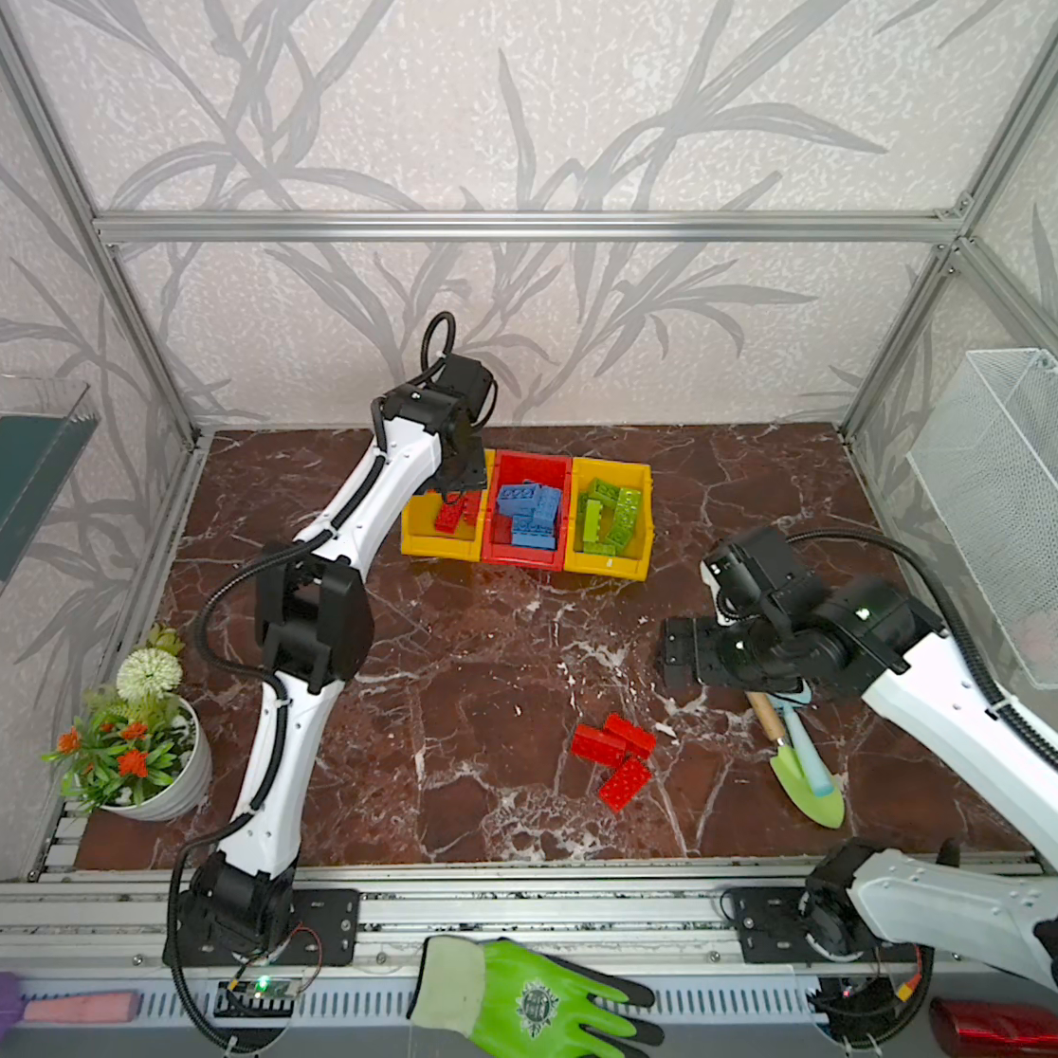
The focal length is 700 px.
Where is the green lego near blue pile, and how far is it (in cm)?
(627, 508), 109.0 cm
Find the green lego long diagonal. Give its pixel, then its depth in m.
(592, 520), 1.048 m
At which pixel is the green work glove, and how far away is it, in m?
(501, 996), 0.702 m
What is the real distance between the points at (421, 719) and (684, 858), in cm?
35.1
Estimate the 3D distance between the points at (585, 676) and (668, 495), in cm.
35.5
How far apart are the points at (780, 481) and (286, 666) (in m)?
0.866
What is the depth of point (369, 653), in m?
0.654
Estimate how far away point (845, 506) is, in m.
1.131
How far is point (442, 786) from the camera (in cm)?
84.9
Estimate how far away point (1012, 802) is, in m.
0.442
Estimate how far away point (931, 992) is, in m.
0.702
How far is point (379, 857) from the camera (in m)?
0.799
